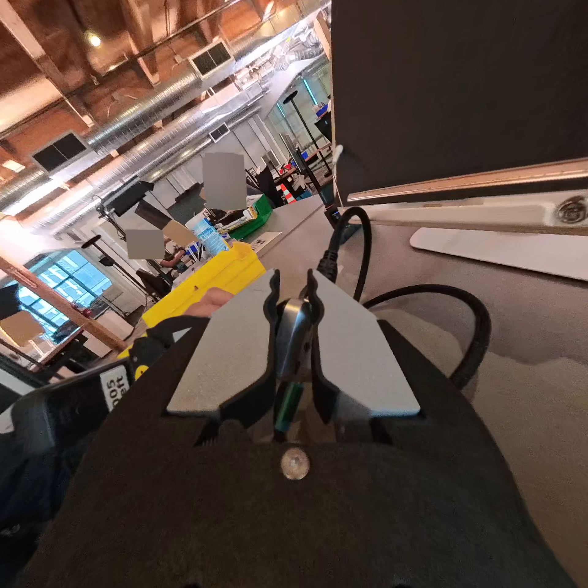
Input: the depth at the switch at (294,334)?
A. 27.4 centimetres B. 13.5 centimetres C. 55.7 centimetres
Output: B.
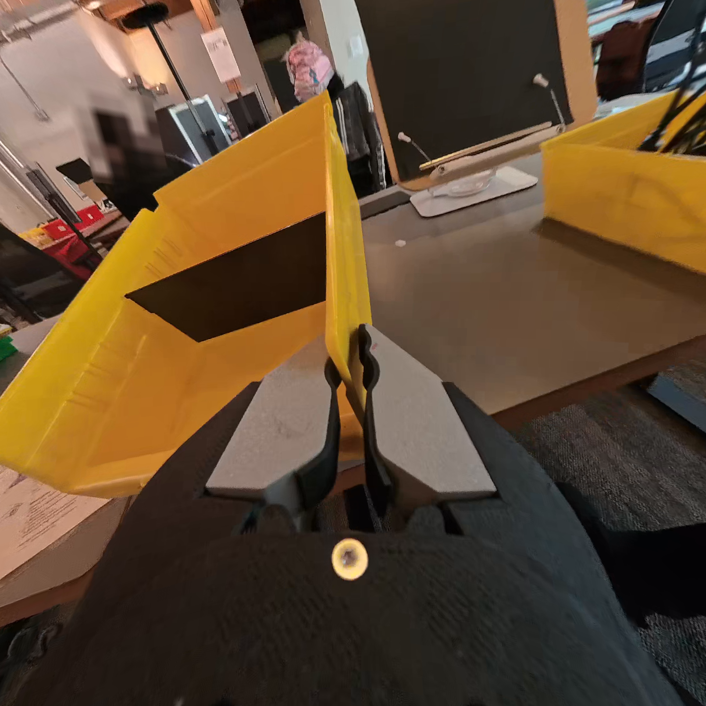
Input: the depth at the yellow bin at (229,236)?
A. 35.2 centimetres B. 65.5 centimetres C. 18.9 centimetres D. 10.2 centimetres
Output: A.
